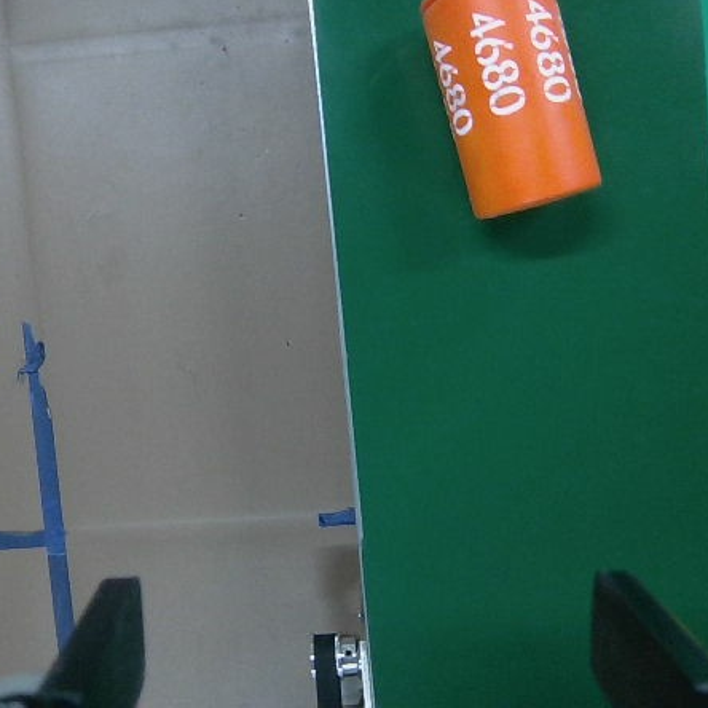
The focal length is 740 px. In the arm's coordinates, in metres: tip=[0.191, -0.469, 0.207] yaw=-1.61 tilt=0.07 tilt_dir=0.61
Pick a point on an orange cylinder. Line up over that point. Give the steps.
Orange cylinder: at (491, 18)
Going straight down, the gripper lands at: (356, 459)
Gap right in the picture ~ 0.049 m
Gap up in the picture ~ 0.160 m
Picture right, in the arm's axes = (cos(yaw), sin(yaw)) = (cos(-1.61), sin(-1.61)) = (-0.039, -0.999)
Picture up, in the arm's axes = (-sin(yaw), cos(yaw)) = (0.999, -0.039)
Move = gap right * picture right + gap up * picture up = 0.049 * (-0.039, -0.999) + 0.160 * (0.999, -0.039) = (0.158, -0.055) m
New position = tip + move = (0.191, -0.469) + (0.158, -0.055) = (0.349, -0.524) m
Distance to move = sqrt(0.158**2 + (-0.055)**2) = 0.167 m
Lined up before the move (within 0.02 m)? 0.167 >= 0.02, so no
